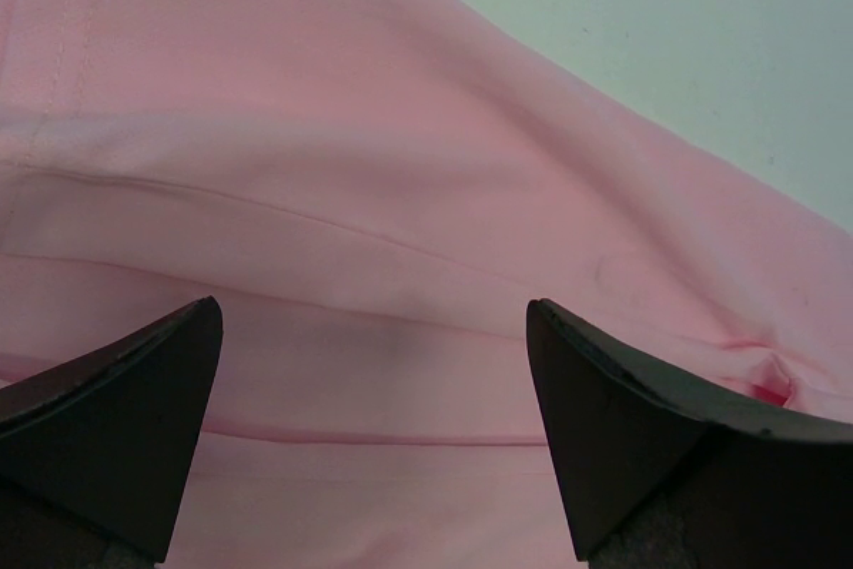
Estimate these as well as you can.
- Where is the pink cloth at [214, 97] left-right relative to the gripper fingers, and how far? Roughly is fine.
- 5 cm left
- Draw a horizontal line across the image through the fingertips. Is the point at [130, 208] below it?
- No
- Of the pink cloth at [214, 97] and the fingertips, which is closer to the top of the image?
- The pink cloth at [214, 97]
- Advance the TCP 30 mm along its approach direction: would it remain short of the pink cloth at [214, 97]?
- Yes
